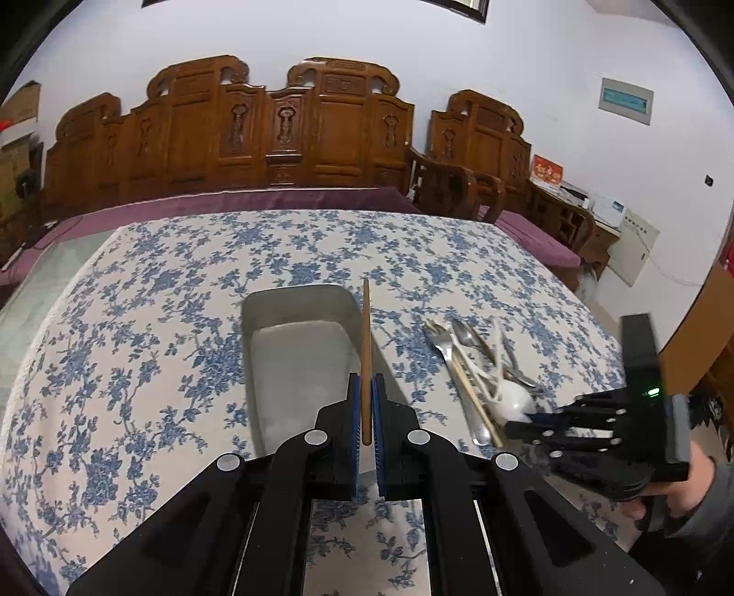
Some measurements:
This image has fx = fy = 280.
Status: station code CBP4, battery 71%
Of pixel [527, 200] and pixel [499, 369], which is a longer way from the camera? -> Pixel [527, 200]
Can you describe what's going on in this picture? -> A black gripper holds a thin wooden stick upright over a grey tray on a table with a blue floral cloth. Several utensils lie to the right, where a person's hand is holding another black device. Behind the table is carved wooden seating with purple cushions against a white wall.
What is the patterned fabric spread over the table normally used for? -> It is used to cover and protect a table and make it look nice.
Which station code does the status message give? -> CBP4
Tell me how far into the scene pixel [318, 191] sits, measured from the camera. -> About 108.9 cm
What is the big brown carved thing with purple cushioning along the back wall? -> A wooden sofa or bench
